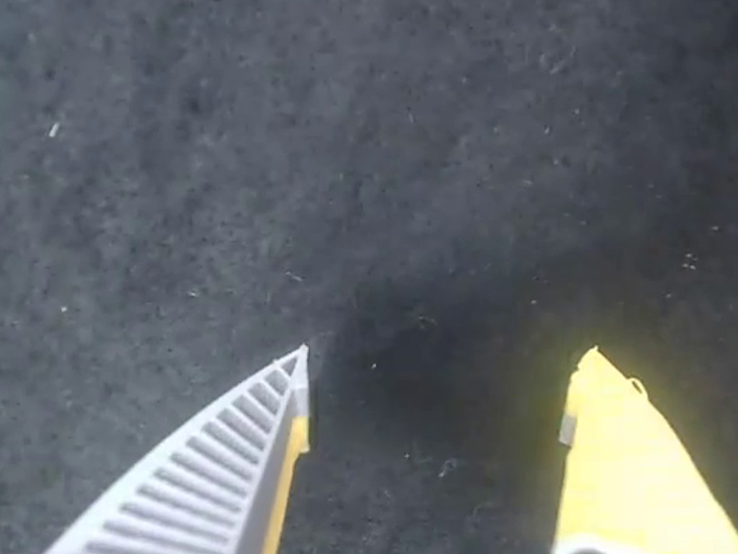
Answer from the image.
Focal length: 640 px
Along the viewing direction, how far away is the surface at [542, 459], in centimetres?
14.3 cm

